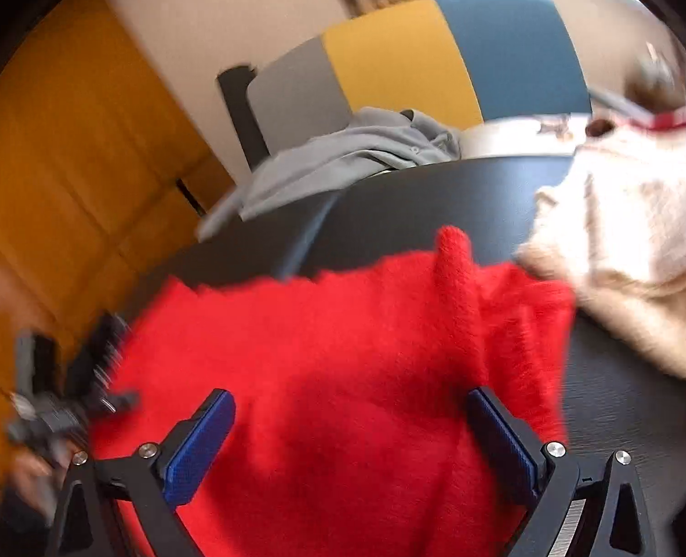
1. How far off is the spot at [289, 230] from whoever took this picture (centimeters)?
Somewhere near 37.4 centimeters.
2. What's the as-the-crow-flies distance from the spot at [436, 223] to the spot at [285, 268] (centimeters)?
Looks like 16.6 centimeters.
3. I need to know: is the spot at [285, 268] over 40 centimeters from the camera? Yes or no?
No
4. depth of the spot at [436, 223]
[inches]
The depth is 9.5 inches.
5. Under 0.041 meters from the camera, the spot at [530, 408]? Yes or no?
No
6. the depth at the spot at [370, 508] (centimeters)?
That's 7.7 centimeters.
